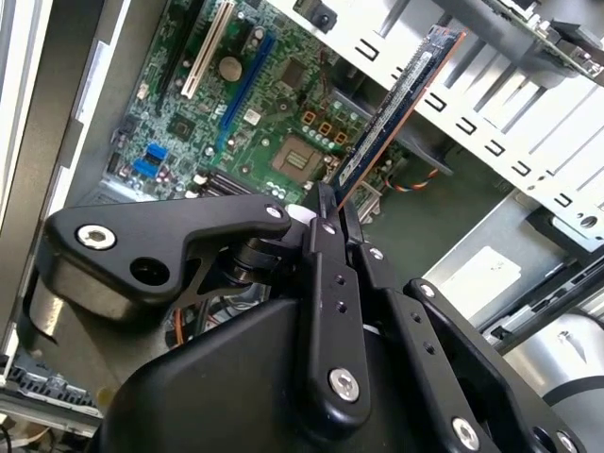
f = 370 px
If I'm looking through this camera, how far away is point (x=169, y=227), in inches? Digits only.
3.2
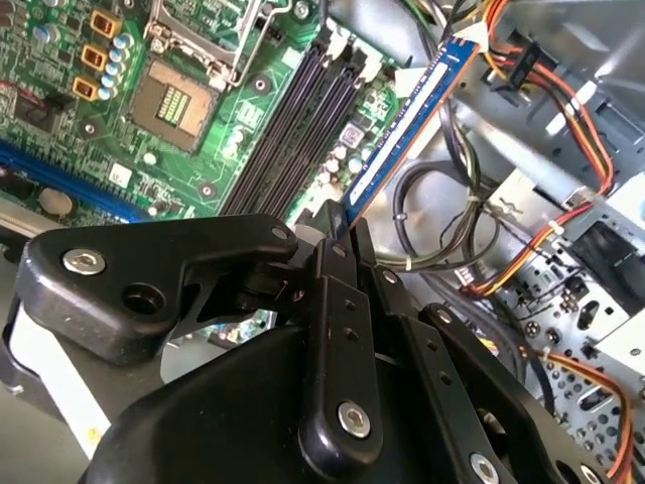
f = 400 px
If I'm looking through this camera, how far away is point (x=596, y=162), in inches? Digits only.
8.6
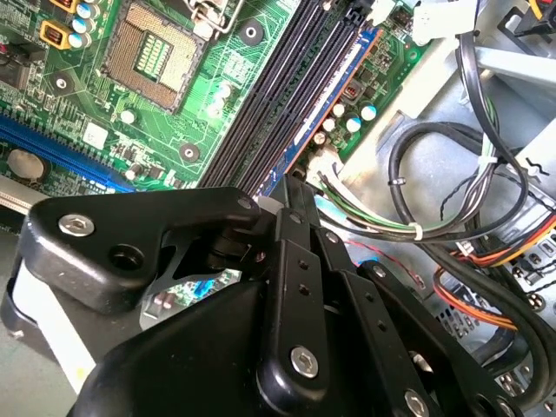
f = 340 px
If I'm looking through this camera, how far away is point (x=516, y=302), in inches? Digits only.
6.6
